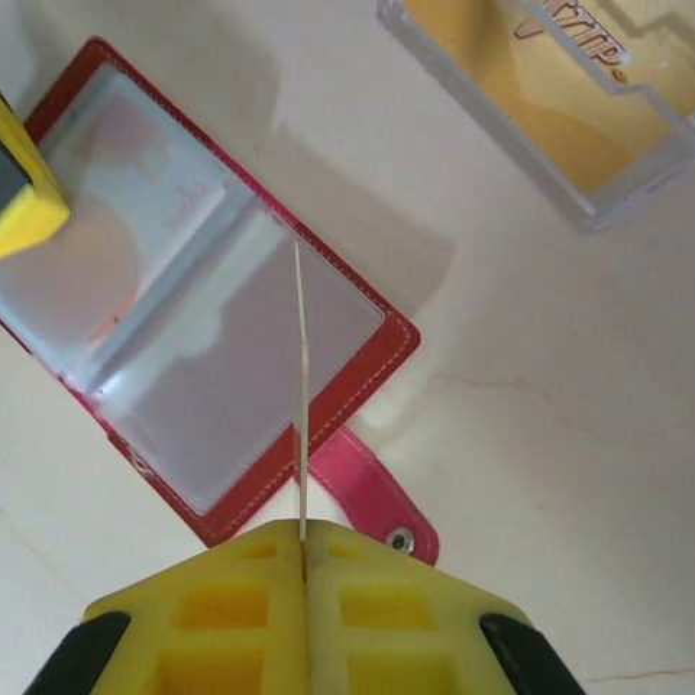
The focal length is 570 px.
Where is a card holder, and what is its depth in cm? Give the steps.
Location: (157, 304)
Opposite edges: (70, 387), (260, 186)
Apparent size = sqrt((260 - 70)^2 + (387 - 186)^2) = 277 px
Actual size: about 9.8 cm
Distance = focal length * actual size / apparent size = 570 * 9.8 / 277 = 20.2 cm
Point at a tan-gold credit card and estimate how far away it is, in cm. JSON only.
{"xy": [687, 49], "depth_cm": 13.9}
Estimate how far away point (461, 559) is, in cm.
19.2
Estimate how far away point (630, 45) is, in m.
0.146
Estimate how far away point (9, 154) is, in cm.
15.2
